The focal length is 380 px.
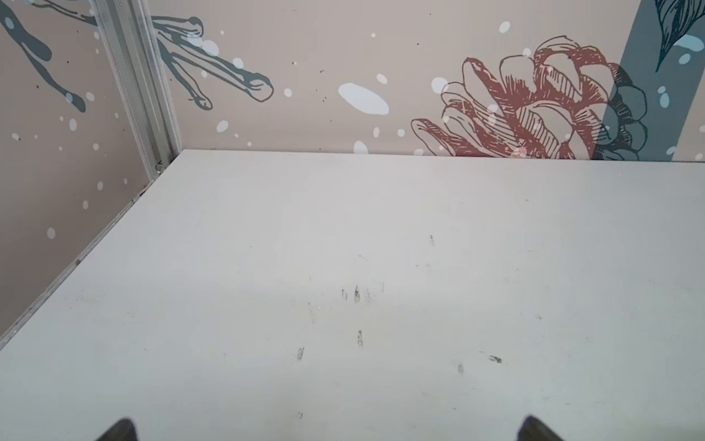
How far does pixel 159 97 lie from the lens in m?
0.462

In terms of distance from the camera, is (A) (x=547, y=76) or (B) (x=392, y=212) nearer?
(B) (x=392, y=212)

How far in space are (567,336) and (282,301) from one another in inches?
7.54

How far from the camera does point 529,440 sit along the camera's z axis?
9.2 centimetres

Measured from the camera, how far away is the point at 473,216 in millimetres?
357

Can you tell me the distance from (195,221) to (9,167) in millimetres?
159

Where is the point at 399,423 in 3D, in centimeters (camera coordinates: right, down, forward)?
(2.5, 10.3, 20.8)

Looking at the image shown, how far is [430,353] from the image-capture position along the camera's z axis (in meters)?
0.243

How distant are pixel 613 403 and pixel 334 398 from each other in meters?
0.155

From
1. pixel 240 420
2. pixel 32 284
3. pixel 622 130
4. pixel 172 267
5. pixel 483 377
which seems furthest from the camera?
pixel 622 130

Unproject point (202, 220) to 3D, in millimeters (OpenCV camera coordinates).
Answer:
(-145, 0, 351)

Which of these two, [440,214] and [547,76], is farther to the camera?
[547,76]

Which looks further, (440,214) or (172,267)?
(440,214)

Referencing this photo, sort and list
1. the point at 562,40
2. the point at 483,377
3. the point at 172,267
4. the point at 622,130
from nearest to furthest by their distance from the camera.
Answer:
1. the point at 483,377
2. the point at 172,267
3. the point at 562,40
4. the point at 622,130

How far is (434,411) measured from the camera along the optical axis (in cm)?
21.4

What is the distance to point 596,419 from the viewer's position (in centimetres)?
21.3

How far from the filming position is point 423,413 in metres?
0.213

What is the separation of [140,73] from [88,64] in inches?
2.45

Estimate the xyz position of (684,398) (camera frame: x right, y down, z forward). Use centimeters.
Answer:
(18.3, 9.2, 22.4)

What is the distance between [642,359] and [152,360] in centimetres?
30.4

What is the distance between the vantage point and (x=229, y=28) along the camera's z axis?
42.8 cm

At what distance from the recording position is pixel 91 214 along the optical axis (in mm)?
397

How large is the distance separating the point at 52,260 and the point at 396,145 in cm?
39.9
